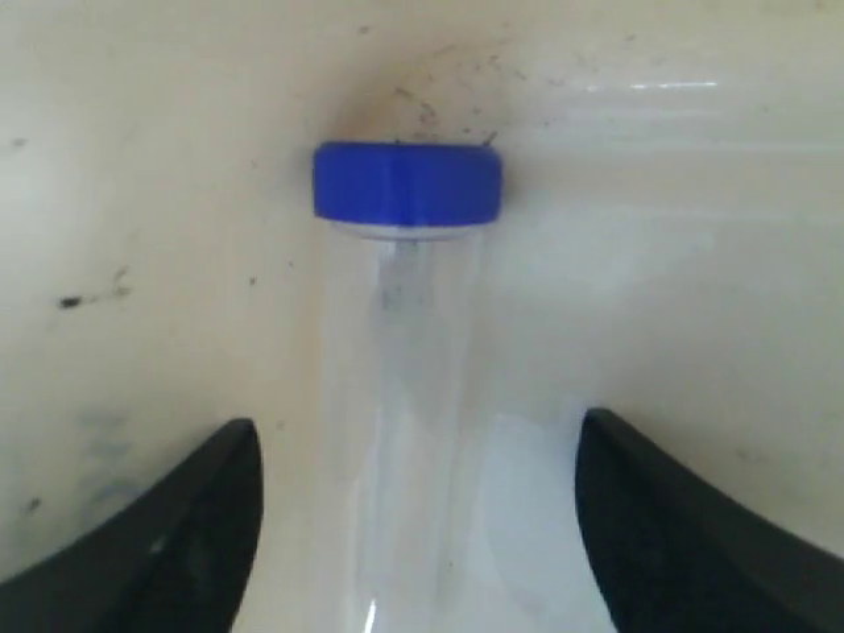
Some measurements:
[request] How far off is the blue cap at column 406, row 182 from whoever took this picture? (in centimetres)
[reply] The camera is 10 cm from the blue cap at column 406, row 182.
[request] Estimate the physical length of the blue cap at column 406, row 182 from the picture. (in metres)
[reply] About 0.03 m.
